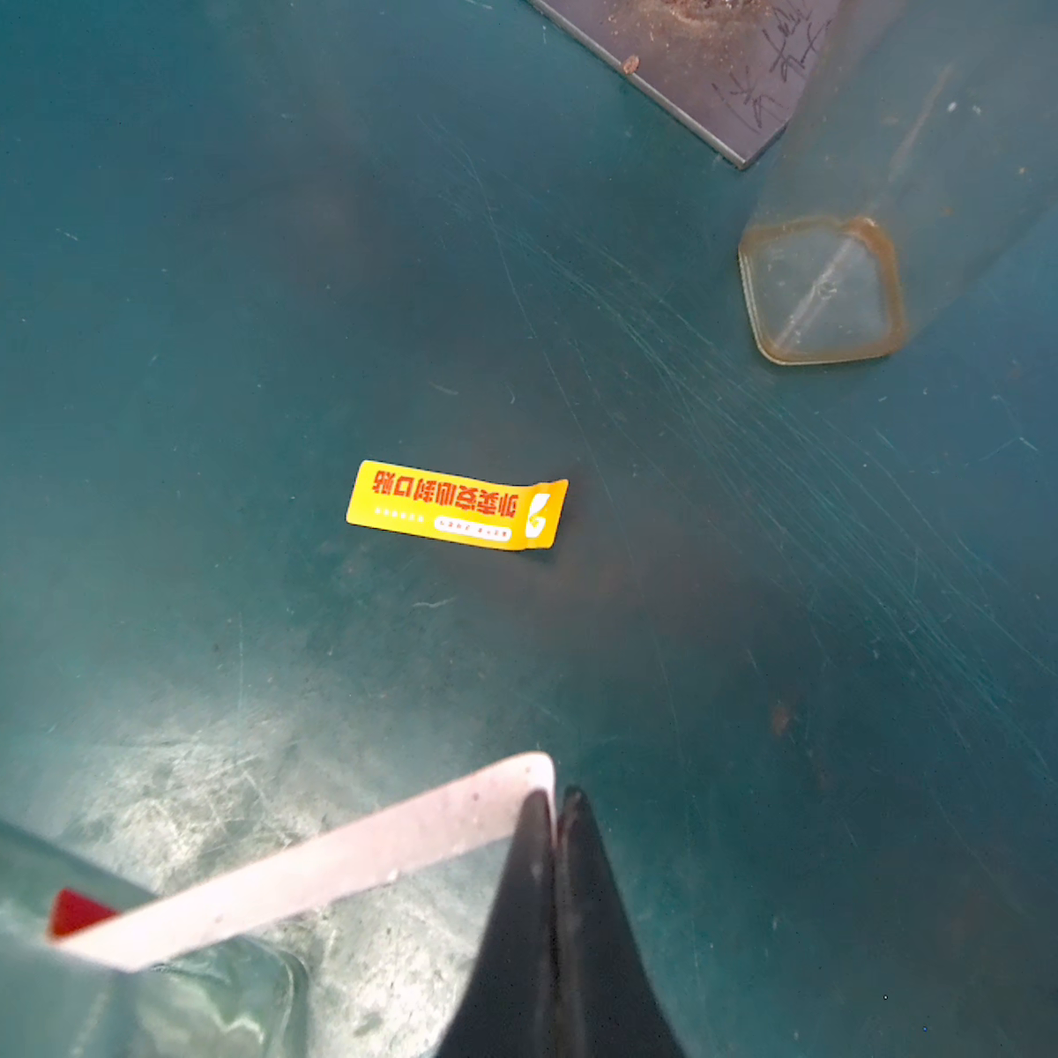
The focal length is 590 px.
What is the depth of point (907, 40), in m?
0.132
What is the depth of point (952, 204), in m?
0.146
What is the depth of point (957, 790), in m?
0.179
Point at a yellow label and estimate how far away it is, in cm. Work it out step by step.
Position in the image: (450, 509)
Opposite edges: (351, 496), (558, 517)
Size in the image = √((558 - 351)² + (517 - 496)²) = 208 px
Actual size ≈ 7.3 cm
Distance = focal length × actual size / size in the image = 590 × 7.3 / 208 = 20.7 cm
